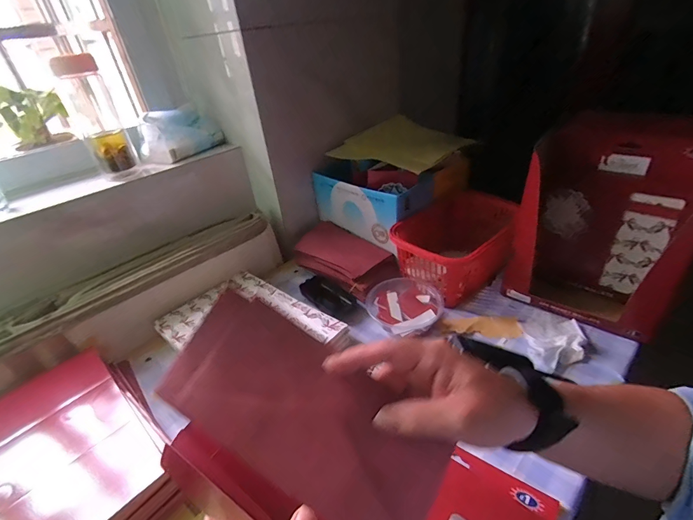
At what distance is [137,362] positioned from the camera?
552mm

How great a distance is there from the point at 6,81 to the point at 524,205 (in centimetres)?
107.3

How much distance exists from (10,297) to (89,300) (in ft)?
1.447

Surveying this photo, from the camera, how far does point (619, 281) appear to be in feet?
1.737

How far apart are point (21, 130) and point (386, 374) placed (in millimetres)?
866

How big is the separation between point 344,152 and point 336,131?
55 mm

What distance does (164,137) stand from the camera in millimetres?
620

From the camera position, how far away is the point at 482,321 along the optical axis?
54.0cm

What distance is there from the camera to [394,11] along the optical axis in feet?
2.681

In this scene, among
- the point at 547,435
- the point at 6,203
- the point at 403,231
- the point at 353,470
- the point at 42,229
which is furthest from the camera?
the point at 42,229

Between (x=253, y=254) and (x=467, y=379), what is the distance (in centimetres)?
55.3

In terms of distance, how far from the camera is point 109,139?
0.581 m

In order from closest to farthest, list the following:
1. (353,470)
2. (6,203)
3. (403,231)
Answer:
(353,470) < (6,203) < (403,231)

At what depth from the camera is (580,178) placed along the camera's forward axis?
0.532 m

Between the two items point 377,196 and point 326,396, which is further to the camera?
point 377,196

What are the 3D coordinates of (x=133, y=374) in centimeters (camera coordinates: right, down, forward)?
(-32.1, 17.3, 53.3)

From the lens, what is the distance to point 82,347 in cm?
51.2

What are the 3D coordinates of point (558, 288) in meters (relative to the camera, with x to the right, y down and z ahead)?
(0.350, 0.048, 0.585)

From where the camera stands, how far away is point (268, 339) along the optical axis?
249mm

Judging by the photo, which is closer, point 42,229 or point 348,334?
point 348,334

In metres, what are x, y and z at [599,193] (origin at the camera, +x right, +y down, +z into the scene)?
(0.367, -0.097, 0.515)

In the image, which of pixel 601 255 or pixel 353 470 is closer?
pixel 353 470

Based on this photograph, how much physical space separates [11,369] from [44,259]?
0.451 meters
